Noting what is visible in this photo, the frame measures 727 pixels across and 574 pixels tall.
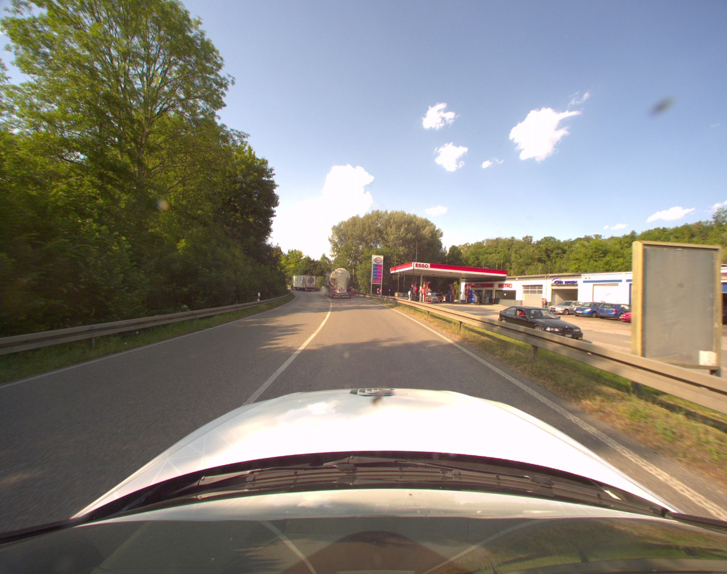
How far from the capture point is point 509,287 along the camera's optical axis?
40.5 metres

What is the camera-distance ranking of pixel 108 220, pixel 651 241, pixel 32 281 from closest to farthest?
pixel 651 241 → pixel 32 281 → pixel 108 220

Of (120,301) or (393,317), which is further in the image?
(393,317)

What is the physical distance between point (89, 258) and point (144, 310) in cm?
235

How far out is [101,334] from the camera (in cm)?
680

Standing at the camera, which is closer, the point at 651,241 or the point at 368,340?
the point at 651,241

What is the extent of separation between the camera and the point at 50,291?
286 inches

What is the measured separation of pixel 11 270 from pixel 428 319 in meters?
12.5

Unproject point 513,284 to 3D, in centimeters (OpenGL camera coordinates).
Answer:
(2123, 10, -3970)

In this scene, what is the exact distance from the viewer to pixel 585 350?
4090 millimetres

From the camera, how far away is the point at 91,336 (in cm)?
655

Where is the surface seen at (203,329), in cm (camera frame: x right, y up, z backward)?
(-622, -163, -1026)

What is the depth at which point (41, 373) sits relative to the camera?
5016 millimetres

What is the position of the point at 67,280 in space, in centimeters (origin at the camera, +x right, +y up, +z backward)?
(-889, 15, -803)

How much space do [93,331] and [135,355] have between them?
5.29ft

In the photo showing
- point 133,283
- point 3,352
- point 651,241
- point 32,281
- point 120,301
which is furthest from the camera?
point 133,283

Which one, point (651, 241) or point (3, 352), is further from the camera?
point (3, 352)

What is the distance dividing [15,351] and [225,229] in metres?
24.1

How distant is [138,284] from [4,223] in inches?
137

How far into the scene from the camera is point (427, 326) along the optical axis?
1036 centimetres

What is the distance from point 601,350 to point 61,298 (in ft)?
41.3

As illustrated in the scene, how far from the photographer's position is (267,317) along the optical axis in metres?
14.5

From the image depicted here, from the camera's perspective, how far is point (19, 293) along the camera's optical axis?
6.31m
